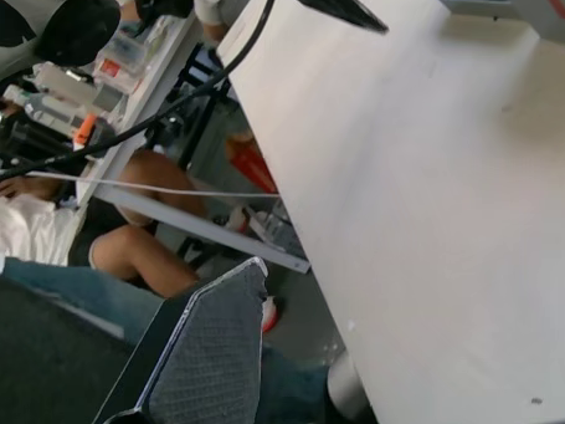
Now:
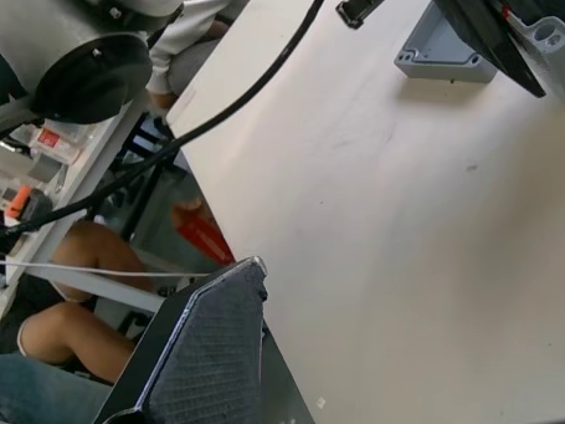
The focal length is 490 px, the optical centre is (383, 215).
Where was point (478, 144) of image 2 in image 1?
[516, 86]
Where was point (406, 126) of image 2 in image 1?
[447, 64]
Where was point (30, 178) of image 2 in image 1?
[94, 107]
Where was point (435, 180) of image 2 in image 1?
[470, 121]
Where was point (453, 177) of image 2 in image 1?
[488, 118]
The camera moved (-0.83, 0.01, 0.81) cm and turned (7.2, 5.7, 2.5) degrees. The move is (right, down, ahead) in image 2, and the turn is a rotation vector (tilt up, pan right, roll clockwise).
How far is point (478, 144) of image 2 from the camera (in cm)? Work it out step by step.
Match in image 1: (516, 86)
Lens distortion: small
Without the rotation = (516, 86) rotated by (-7.2, -5.7, -2.5) degrees = (458, 148)
Disparity in x = 458 − 478 = -20 px
Pixels from centre = 458 − 383 = 75 px
Depth = (focal length × move right − pixels from centre × move ahead) ÷ disparity = (490 × (-0.83) − 75 × 0.81) ÷ (-20) = (-406.7 − 60.75) ÷ (-20) = -467.45 ÷ (-20) = 23.4 cm
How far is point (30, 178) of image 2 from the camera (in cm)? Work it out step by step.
Match in image 1: (94, 107)
Lens distortion: too large to triangulate
Depth by eye ≈ 117.6 cm
